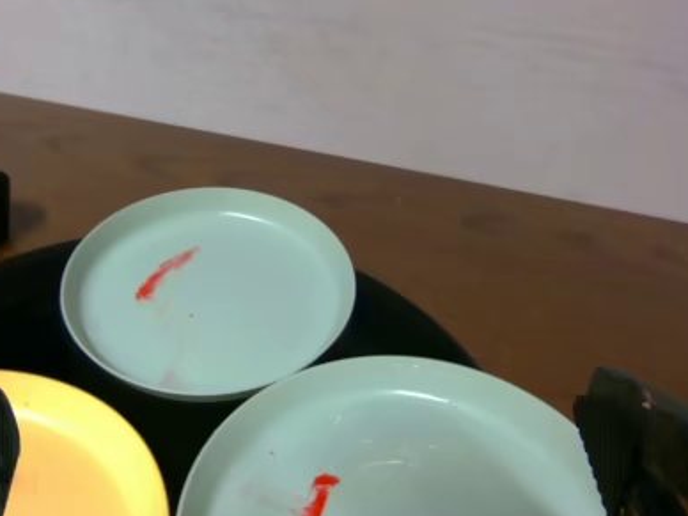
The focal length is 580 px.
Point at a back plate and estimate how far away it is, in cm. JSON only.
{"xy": [208, 289], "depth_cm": 38.2}
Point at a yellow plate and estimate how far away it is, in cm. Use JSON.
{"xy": [84, 476], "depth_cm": 26.4}
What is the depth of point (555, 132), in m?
0.55
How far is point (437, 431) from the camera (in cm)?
29.5
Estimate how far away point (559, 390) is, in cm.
34.7
